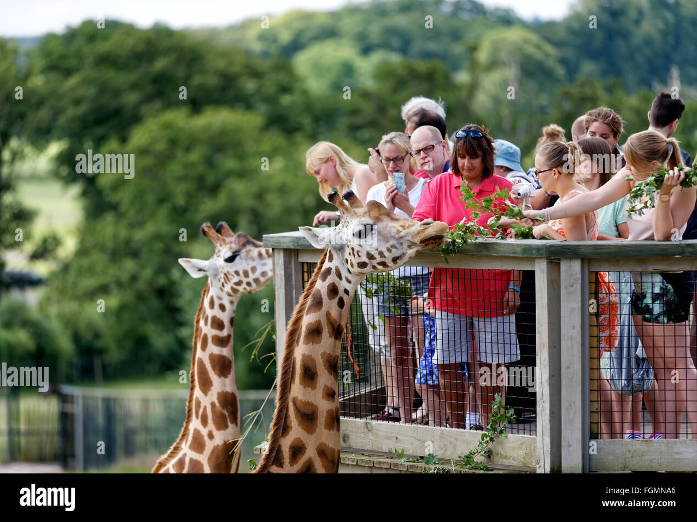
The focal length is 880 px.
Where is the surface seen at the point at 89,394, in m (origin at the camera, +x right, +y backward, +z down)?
(-7.25, -24.73, 3.74)

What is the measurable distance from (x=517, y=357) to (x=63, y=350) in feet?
106

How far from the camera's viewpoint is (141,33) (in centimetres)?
4221

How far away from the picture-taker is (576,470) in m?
5.03

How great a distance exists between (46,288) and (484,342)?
123 feet

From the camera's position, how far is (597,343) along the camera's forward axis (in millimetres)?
5251

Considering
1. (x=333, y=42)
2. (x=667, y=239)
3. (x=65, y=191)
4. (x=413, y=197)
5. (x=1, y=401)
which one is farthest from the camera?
(x=333, y=42)

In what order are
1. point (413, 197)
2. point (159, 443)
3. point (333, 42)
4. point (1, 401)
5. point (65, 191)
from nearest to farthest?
point (413, 197) → point (159, 443) → point (1, 401) → point (65, 191) → point (333, 42)

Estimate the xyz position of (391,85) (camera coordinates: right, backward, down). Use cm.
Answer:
(214, -4438, -879)

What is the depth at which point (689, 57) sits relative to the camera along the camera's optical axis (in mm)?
50706

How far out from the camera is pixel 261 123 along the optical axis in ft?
116

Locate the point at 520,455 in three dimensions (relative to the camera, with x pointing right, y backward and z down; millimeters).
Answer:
(1022, -5263, 1157)

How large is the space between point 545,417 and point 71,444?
2213 cm

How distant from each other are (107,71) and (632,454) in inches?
1551

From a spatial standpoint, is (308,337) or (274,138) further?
(274,138)

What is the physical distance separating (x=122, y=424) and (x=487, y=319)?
842 inches

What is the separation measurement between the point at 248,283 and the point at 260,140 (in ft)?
92.7

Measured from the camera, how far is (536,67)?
172ft

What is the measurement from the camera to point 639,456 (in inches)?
200

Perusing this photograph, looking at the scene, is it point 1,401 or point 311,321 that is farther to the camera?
point 1,401

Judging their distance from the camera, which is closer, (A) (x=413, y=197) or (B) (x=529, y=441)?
(B) (x=529, y=441)

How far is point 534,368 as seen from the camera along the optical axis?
5.38 m

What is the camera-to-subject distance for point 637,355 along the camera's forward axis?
18.5 feet
